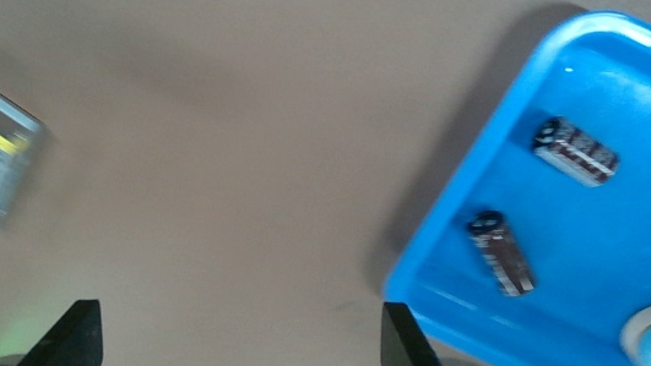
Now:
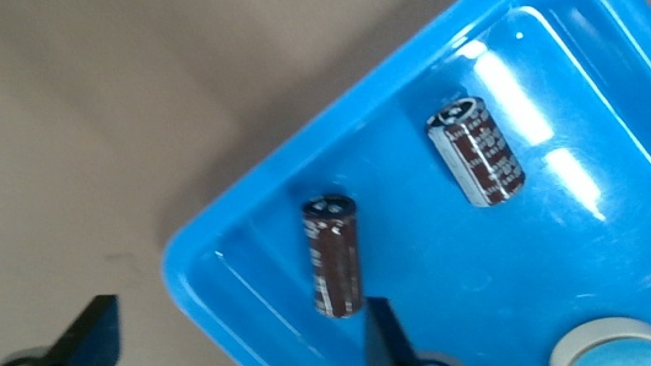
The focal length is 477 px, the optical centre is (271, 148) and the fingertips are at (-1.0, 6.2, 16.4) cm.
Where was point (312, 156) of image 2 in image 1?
[462, 194]
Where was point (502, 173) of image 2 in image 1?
[600, 160]
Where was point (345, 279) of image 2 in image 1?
[517, 267]
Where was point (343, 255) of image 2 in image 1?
[511, 250]
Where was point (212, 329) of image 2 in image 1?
[435, 332]
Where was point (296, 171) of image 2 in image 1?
[454, 207]
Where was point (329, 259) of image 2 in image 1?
[502, 257]
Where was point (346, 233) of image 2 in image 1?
[507, 236]
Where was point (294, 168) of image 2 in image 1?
[453, 205]
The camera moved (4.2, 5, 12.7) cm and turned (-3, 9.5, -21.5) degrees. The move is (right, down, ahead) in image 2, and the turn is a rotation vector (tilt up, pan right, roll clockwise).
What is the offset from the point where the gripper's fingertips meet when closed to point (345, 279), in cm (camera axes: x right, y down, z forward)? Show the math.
Same point in image 1: (517, 267)
Lens distortion: small
With the camera's turn undone = (517, 267) rotated by (3, -9.5, 21.5) degrees = (373, 297)
Parallax in x = 373 - 345 = 28 px
Pixels from centre = 373 - 271 = 102 px
Depth = (focal length * move right - pixels from centre * move ahead) / parallax = (477 * 4.2 - 102 * 12.7) / 28 = (2003.4 - 1295.4) / 28 = 708 / 28 = 25.3 cm
Right of the camera = (x - centre x) * depth / focal length = (345 - 271) * 25.3 / 477 = 3.9 cm
Down from the camera = (y - centre y) * depth / focal length = (279 - 148) * 25.3 / 477 = 6.9 cm
Offset = (right, down, depth) - fingertips = (3.9, 6.9, 25.3) - (-1.0, 6.2, 16.4) = (4.9, 0.7, 8.9) cm
Between the fingers? no
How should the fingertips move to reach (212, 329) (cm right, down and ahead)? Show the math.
Same point in image 1: (435, 332)
Lens distortion: small
With the camera's turn undone = (435, 332) rotated by (3, -9.5, 21.5) degrees = (281, 330)
Parallax in x = 281 - 212 = 69 px
Pixels from centre = 281 - 271 = 10 px
Depth = (focal length * move right - pixels from centre * move ahead) / parallax = (477 * 4.2 - 10 * 12.7) / 69 = (2003.4 - 127) / 69 = 1876.4 / 69 = 27.2 cm
Right of the camera = (x - centre x) * depth / focal length = (212 - 271) * 27.2 / 477 = -3.4 cm
Down from the camera = (y - centre y) * depth / focal length = (329 - 148) * 27.2 / 477 = 10.3 cm
Offset = (right, down, depth) - fingertips = (-3.4, 10.3, 27.2) - (-1.0, 6.2, 16.4) = (-2.4, 4.1, 10.8) cm
Between the fingers? no
